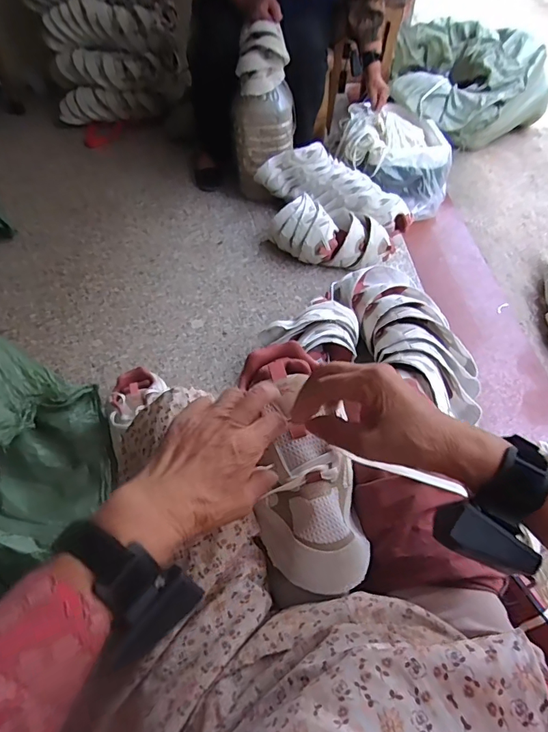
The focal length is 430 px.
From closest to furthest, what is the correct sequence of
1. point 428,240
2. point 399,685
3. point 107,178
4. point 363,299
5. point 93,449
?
1. point 399,685
2. point 93,449
3. point 363,299
4. point 428,240
5. point 107,178

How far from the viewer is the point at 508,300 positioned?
4.033ft

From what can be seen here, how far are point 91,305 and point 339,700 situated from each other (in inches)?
45.55

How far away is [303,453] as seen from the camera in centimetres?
41.4

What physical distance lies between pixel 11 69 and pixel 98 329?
5.289 ft

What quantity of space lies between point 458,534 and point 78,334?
1062 mm

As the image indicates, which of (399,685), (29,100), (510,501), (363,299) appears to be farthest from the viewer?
(29,100)

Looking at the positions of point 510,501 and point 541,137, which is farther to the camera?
point 541,137

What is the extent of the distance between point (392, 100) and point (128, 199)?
108.6 centimetres

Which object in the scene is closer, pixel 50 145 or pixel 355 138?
pixel 355 138

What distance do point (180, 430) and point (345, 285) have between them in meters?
0.814

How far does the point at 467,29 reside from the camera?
77.99 inches

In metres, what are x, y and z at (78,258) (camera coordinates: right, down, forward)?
(-0.596, -0.326, 1.319)

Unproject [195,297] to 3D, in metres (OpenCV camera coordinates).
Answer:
(-0.222, -0.193, 1.216)

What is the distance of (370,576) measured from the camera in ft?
1.279

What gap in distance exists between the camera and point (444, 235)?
1.429m

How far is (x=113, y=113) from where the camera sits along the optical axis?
72.39 inches

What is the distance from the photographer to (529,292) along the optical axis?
1.290 m

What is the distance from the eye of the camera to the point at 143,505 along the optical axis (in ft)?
0.951

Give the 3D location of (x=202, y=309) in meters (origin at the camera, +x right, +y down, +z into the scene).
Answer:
(-0.196, -0.155, 1.186)

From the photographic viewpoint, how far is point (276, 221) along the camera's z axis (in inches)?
49.79

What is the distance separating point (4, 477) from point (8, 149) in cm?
153.2

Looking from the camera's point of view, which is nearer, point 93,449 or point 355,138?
point 93,449
